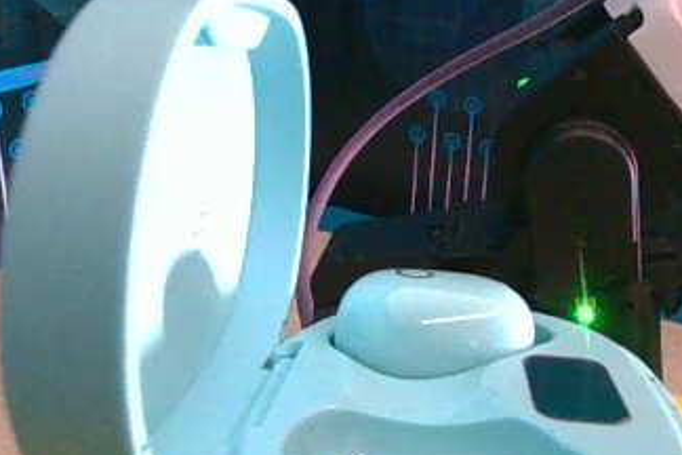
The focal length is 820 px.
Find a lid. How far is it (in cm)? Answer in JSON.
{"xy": [123, 274], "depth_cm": 4.7}
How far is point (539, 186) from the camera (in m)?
0.248
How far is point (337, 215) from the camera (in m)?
0.847
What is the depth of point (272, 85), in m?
0.085
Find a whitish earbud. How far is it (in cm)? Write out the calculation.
Location: (413, 325)
Opposite edges: (335, 324), (533, 324)
Size in pixels = 533 - 335 = 198 px
Physical size ~ 2.0 cm
Depth = focal length * physical size / size in pixels = 820 * 2.0 / 198 = 8.3 cm
